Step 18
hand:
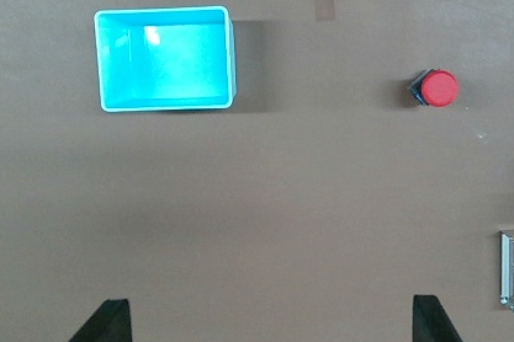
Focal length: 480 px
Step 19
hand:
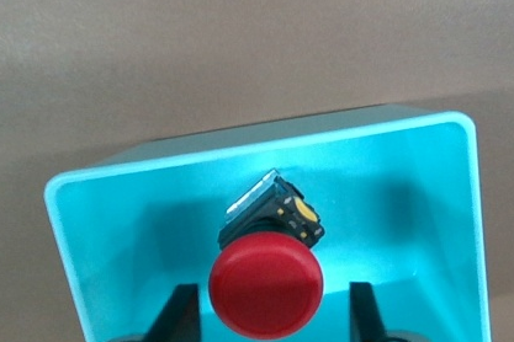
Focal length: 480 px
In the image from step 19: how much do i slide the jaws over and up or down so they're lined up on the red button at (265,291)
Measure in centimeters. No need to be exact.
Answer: 0 to the left, 1 up
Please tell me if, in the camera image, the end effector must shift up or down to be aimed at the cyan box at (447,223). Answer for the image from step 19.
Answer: up
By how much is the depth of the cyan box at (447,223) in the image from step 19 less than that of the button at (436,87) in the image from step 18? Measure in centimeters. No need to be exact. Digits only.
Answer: 31
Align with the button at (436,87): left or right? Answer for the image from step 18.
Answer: right
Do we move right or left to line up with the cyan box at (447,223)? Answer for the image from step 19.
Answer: right
